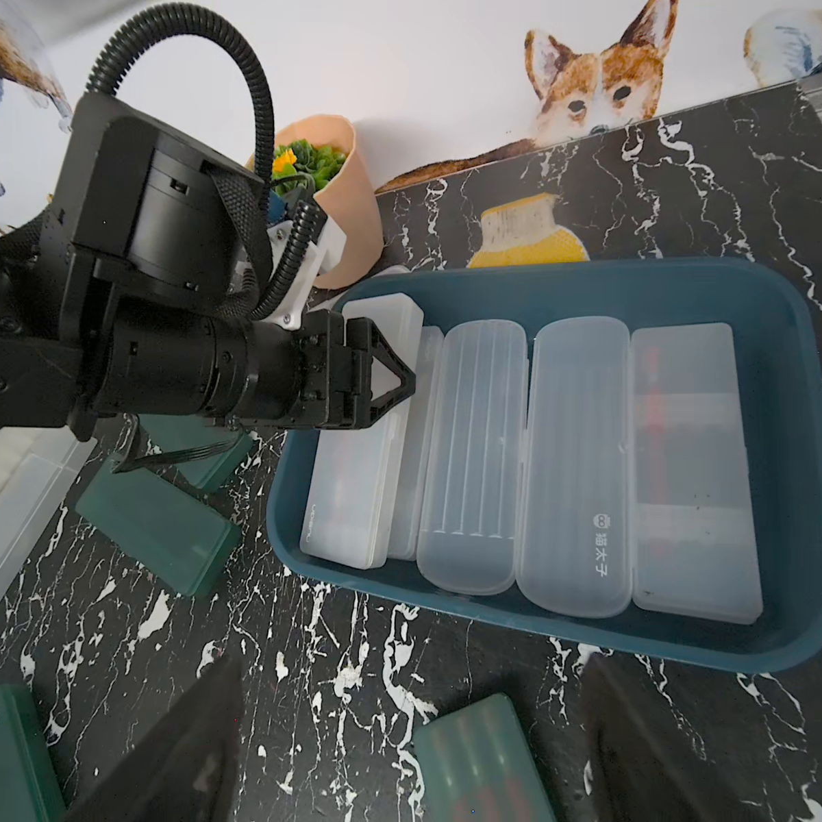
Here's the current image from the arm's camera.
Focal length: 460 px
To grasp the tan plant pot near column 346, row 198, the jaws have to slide left.
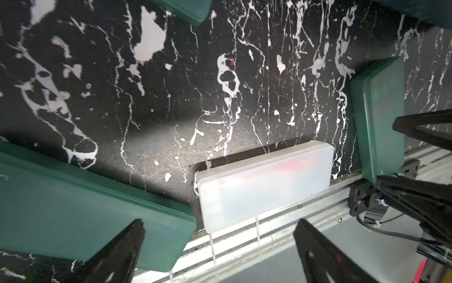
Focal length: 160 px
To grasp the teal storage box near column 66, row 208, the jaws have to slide left.
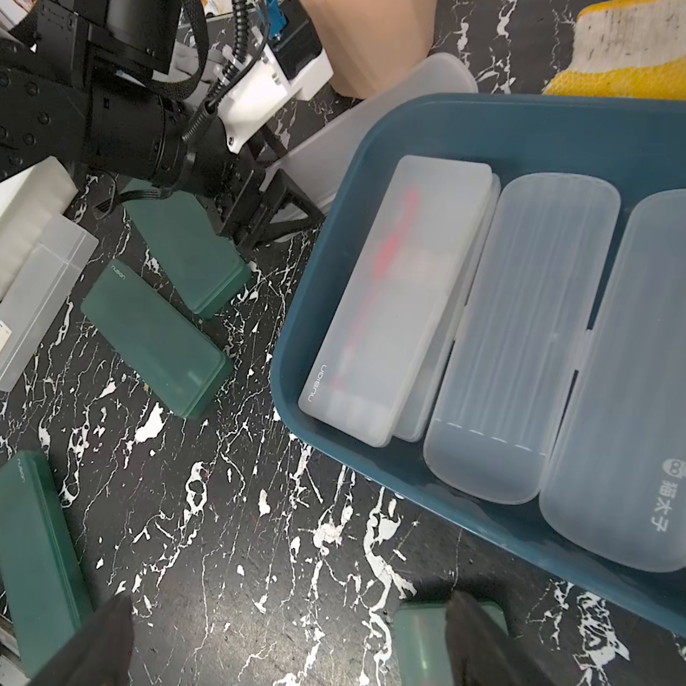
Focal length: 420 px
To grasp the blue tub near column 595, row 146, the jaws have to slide right.
